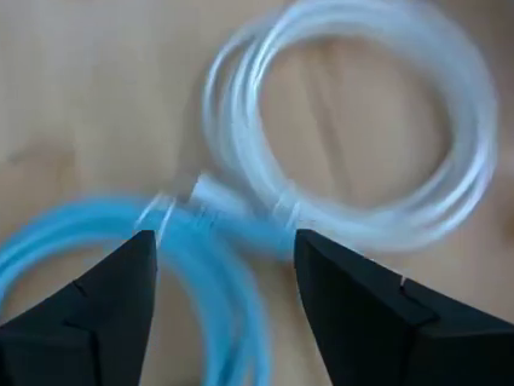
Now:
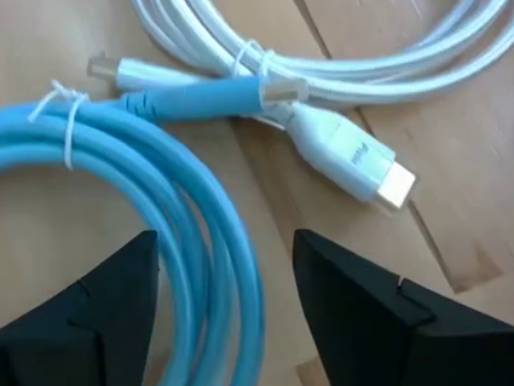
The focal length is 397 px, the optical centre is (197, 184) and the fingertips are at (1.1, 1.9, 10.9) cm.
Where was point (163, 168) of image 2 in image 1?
[216, 272]
